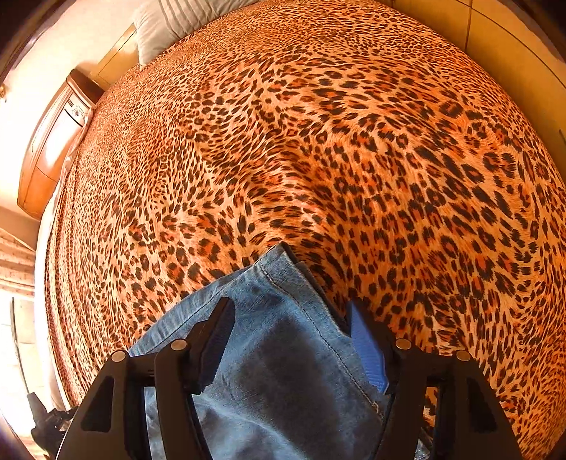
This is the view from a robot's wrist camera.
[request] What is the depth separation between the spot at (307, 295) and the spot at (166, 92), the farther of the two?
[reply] Approximately 181 millimetres.
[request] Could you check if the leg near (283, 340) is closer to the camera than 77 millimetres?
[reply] No.
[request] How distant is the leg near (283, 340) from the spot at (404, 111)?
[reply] Approximately 206 millimetres.
